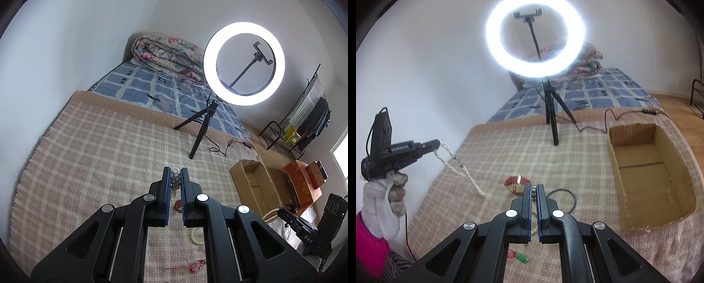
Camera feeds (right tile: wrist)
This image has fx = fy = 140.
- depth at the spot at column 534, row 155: 16.3 inches
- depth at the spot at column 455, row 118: 24.7 inches
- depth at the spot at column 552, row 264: 6.4 inches
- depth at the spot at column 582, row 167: 12.6 inches
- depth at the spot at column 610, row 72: 40.0 inches
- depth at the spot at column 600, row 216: 8.2 inches
